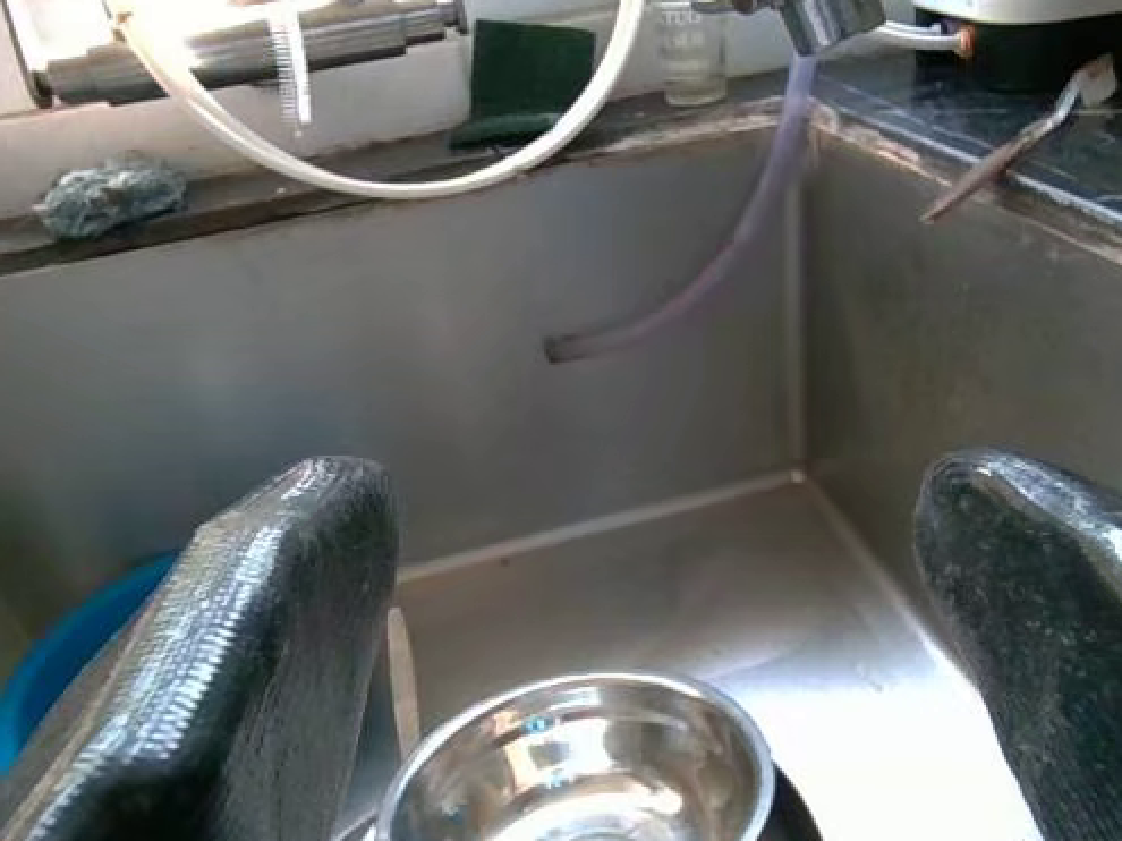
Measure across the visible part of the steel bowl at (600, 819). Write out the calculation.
Real span ≈ 14.4 cm
Opposite edges: (379, 819), (765, 819)
Span in pixels = 765 - 379 = 386 px
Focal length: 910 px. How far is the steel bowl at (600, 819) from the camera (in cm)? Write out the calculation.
Depth = focal length · real span / span in pixels = 910 · 14.4 / 386 = 33.9 cm
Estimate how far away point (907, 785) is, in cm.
36.4
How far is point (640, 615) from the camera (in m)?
0.47
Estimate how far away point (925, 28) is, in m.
0.44
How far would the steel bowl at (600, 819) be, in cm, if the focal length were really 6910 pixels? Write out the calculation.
Depth = focal length · real span / span in pixels = 6910 · 14.4 / 386 = 257.8 cm
